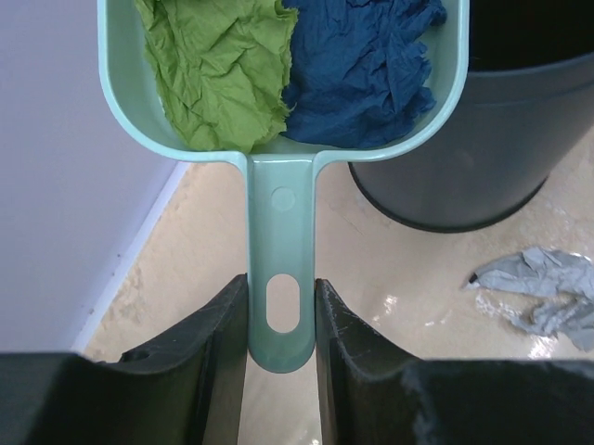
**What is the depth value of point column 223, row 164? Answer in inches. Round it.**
20 in

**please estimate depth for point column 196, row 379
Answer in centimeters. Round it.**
7 cm

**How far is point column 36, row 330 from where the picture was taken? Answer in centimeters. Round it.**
45 cm

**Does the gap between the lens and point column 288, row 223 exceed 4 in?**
yes

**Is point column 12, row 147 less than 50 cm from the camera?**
yes

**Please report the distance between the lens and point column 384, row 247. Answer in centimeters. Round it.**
42 cm

